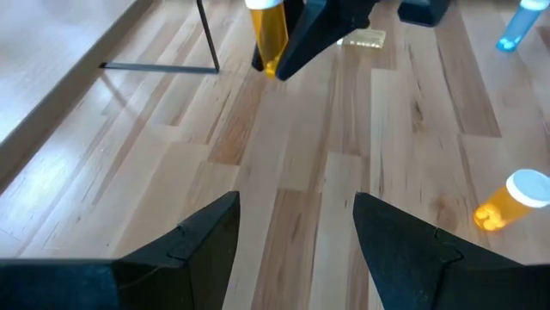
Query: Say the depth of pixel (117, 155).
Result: 315 mm
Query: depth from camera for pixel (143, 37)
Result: 455 mm
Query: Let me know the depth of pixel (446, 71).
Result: 349 mm
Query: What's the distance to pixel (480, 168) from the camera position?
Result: 268 mm
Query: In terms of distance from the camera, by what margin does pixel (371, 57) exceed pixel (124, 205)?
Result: 100 mm
